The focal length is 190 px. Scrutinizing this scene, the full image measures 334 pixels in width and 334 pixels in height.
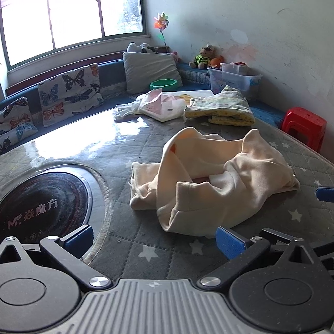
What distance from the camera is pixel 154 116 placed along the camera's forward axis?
498mm

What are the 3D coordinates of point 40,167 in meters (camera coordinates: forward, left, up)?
(0.371, 0.289, 0.003)

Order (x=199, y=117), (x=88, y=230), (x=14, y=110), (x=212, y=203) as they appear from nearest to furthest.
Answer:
(x=88, y=230) < (x=212, y=203) < (x=199, y=117) < (x=14, y=110)

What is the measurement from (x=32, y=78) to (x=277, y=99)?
94.96 inches

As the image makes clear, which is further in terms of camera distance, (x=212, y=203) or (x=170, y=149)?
(x=170, y=149)

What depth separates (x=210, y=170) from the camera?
290 millimetres

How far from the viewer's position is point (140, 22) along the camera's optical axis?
232.1cm

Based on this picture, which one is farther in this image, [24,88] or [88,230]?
[24,88]

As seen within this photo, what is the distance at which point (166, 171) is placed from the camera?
0.253m

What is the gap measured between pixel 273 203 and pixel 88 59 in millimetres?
2324

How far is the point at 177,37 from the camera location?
6.568 feet

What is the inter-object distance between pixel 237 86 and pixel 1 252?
1.665 metres

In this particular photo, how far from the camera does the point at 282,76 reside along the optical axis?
4.073ft

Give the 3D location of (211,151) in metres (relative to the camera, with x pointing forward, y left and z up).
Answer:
(0.318, -0.075, 0.027)

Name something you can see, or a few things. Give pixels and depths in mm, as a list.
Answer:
- scuffed white wall (295, 51): 1031 mm
- glossy round table (72, 154): 400 mm

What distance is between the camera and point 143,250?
8.54 inches

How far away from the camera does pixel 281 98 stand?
1346 mm

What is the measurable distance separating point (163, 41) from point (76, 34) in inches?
47.60
